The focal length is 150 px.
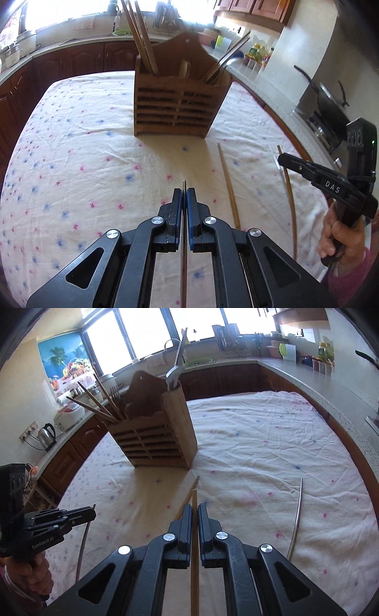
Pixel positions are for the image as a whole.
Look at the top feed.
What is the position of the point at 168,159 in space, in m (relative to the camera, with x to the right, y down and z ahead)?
(-0.023, 0.005, 0.240)

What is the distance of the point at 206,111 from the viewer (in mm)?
245

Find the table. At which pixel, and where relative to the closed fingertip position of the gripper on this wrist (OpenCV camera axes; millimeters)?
(71,142), offset (-198, -58, 75)

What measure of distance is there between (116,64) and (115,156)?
3.782 ft

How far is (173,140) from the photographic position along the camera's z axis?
0.269 meters

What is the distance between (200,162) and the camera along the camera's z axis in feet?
0.827

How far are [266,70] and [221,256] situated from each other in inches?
42.80

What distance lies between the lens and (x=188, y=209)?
93 millimetres

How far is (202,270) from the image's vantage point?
14.1 cm

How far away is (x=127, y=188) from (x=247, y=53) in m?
1.507

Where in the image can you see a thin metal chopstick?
(183, 237)

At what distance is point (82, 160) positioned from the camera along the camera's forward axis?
192 mm

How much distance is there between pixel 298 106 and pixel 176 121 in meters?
0.786

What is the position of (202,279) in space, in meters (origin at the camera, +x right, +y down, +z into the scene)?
(0.024, 0.155, 0.132)

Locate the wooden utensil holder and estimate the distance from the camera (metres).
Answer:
(175,104), 0.221 metres

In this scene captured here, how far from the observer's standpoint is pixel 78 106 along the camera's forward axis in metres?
0.268

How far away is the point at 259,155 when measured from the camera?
0.311 m

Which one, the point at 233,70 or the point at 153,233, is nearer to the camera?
the point at 153,233

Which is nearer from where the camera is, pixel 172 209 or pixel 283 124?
pixel 172 209

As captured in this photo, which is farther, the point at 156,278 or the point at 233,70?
the point at 233,70
